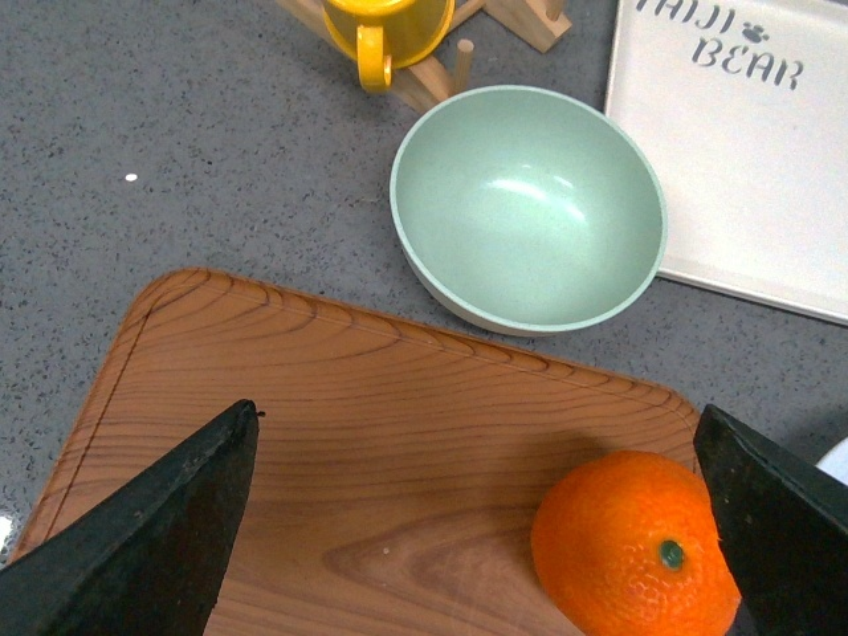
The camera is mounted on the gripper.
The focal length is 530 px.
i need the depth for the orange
7.0 inches
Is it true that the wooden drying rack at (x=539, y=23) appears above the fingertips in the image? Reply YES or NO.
YES
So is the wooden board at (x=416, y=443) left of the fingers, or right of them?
Left
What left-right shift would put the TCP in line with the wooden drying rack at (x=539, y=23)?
Right 2.7 inches
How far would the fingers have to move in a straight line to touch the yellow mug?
9.0 inches
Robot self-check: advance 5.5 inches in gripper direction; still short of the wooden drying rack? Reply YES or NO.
YES
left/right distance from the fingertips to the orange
Right 2.3 inches
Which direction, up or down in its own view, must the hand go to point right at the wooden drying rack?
Up
